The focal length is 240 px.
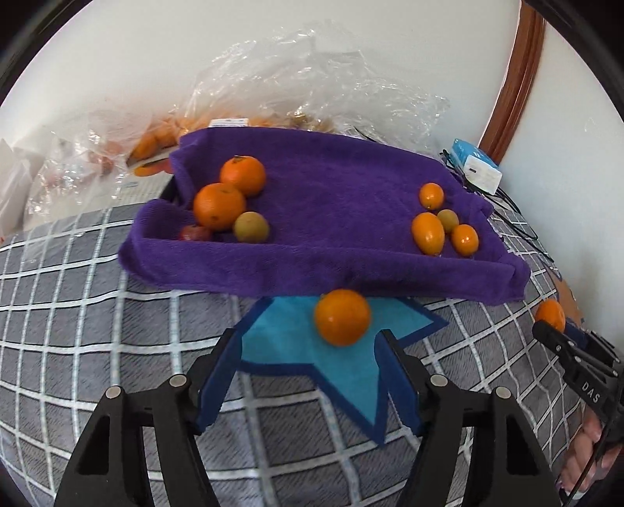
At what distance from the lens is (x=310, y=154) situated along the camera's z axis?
0.273 metres

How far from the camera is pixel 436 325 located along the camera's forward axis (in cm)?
16.4

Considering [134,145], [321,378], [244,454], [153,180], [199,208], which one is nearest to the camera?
[244,454]

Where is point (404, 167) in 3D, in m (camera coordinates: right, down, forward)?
(0.133, -0.141, 0.290)

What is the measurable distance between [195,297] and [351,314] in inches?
3.90

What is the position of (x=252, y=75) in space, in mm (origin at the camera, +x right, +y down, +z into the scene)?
(-83, -290, 261)

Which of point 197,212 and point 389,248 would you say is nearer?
point 197,212

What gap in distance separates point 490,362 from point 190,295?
0.237m

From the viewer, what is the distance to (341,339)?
13.0 cm

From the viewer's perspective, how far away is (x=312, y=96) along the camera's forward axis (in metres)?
0.305

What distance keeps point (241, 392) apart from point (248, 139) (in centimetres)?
26.3

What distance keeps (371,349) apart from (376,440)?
2.35 inches

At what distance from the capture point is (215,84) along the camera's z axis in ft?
0.828

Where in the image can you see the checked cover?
(96, 312)

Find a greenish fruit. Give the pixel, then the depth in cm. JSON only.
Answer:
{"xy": [251, 227], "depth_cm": 16.3}

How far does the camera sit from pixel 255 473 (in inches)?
3.34

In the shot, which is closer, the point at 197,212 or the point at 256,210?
the point at 197,212

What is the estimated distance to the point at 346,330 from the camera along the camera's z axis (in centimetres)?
12.8

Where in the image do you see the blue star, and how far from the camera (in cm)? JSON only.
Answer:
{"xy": [312, 350], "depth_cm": 13.9}

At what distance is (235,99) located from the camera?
27.4cm

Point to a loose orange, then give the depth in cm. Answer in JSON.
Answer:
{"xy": [343, 316], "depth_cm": 12.9}
